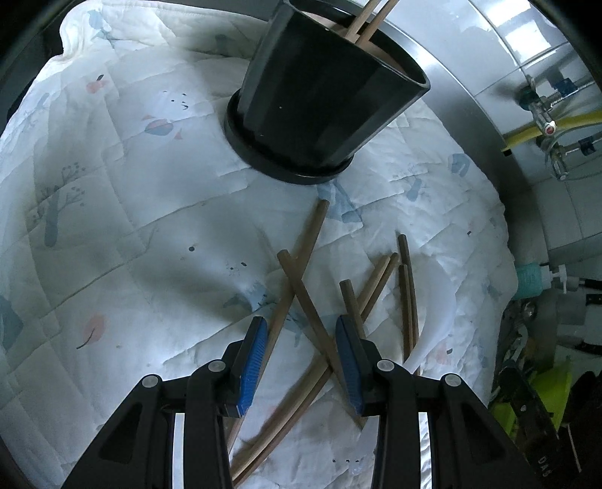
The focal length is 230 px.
How far does the camera sit from pixel <167, 290>? 0.115 meters
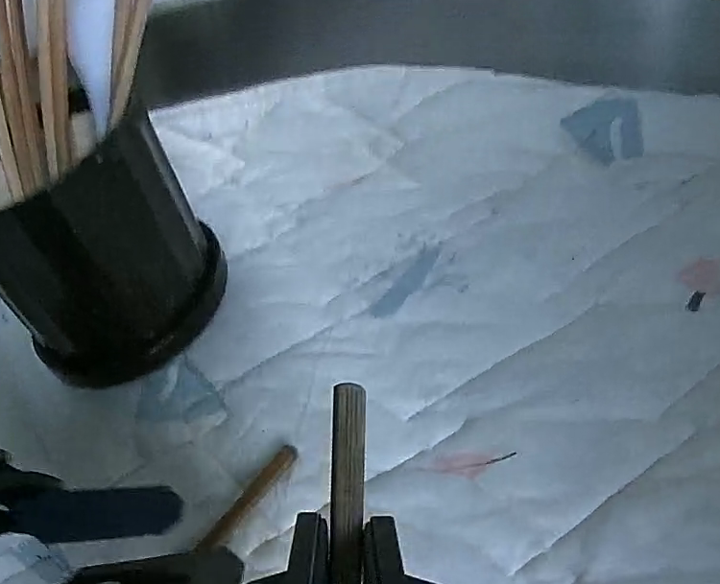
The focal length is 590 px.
How far does the camera sit from pixel <243, 525>? 0.205 meters
